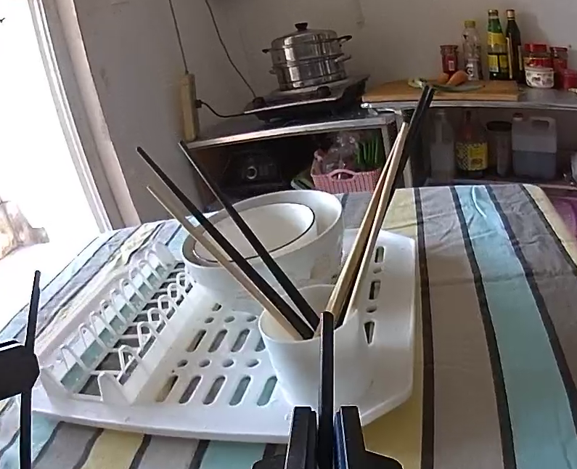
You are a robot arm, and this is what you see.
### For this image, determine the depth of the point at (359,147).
1.34 m

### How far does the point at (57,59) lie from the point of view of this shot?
1.16 m

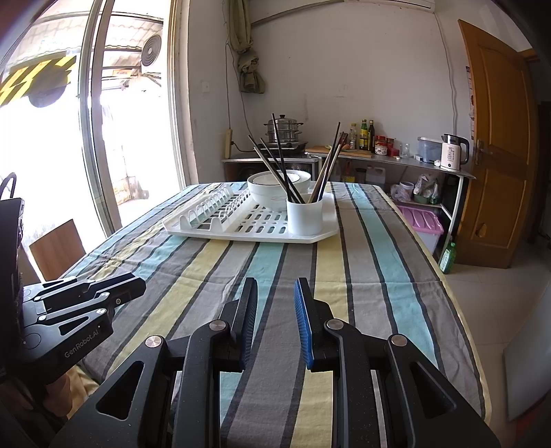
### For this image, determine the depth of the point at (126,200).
3.21 m

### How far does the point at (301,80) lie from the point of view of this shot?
1.47 m

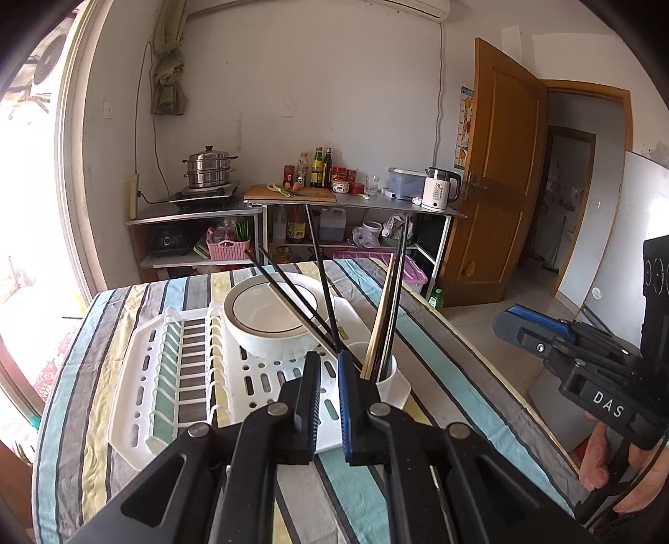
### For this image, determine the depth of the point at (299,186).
1.30 m

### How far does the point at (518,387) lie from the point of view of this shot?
1.14 m

